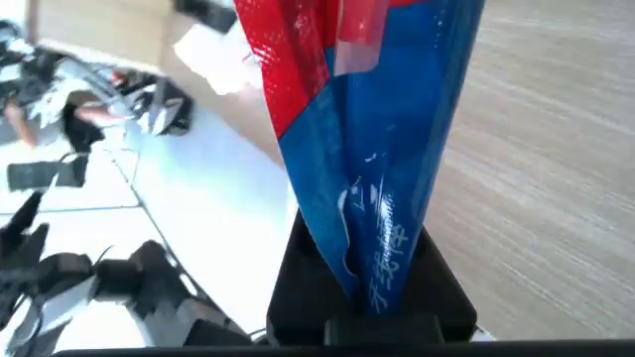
| depth reading for the point at 206,126 | 2.408 m |
| estimated depth of the point at 477,261 | 0.304 m |
| lens-to-point at 42,21 distance | 0.671 m |
| true distance the point at 42,21 to the point at 463,138 | 0.855 m |
| the point at 74,23 or the point at 463,138 farther away | The point at 74,23 |
| the point at 599,23 range from camera | 0.248 m |
| the point at 495,57 camera range | 0.298 m |
| the point at 74,23 to the point at 495,57 straight line | 0.840 m |
